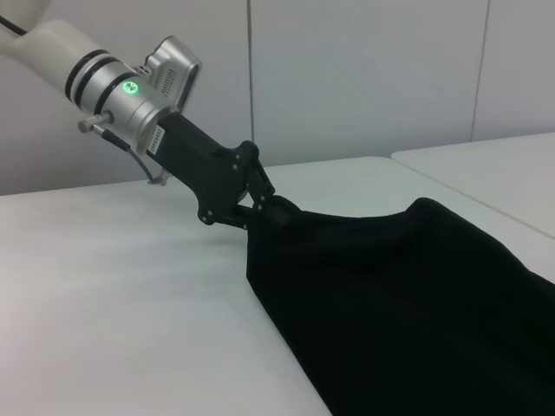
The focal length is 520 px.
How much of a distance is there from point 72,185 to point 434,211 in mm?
487

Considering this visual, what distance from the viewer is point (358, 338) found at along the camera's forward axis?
0.37 m

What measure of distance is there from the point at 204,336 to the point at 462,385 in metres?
0.18

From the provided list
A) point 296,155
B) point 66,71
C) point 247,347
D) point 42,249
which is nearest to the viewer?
point 247,347

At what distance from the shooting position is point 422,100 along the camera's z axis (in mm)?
849

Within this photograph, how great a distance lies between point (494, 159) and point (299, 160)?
0.949 feet

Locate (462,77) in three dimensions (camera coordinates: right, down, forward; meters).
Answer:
(0.290, -0.214, 0.856)

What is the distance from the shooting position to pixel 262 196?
1.483 feet

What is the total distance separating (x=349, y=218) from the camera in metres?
0.52

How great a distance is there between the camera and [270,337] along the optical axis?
14.95 inches

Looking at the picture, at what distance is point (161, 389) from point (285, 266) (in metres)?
0.17

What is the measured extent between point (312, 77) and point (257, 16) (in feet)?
0.39

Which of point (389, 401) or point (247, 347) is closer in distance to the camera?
point (389, 401)

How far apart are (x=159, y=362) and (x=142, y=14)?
0.48 metres

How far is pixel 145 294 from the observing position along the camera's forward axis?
437mm

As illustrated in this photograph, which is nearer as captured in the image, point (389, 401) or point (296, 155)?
point (389, 401)

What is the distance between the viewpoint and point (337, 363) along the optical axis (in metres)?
0.35

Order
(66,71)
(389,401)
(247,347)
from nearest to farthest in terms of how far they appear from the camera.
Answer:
(389,401)
(247,347)
(66,71)

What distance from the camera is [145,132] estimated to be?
0.45 metres

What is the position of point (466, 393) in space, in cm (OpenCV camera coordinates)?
(11.1, 11.2, 32.3)

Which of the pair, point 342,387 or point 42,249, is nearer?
point 342,387

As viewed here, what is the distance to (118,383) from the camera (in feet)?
1.10

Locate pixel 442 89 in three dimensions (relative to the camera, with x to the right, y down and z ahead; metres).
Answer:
(0.257, -0.194, 0.853)
